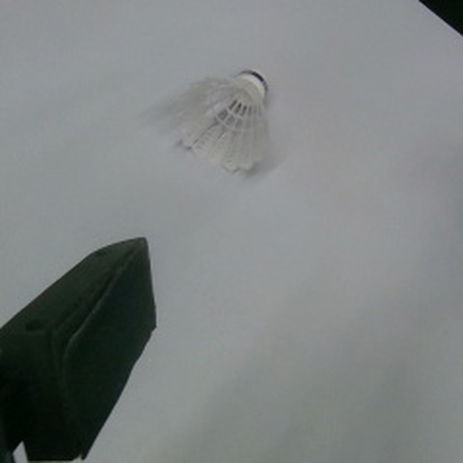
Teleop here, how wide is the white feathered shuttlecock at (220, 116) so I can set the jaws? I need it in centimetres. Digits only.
6.4
